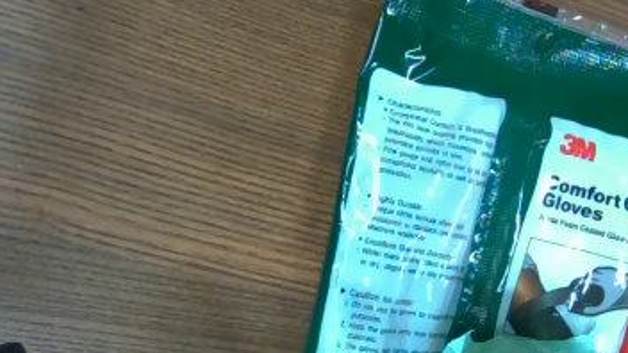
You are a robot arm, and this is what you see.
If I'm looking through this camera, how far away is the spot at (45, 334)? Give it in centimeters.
19.1
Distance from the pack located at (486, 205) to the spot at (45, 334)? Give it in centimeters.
15.5
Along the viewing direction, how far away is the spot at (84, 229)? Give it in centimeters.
19.2
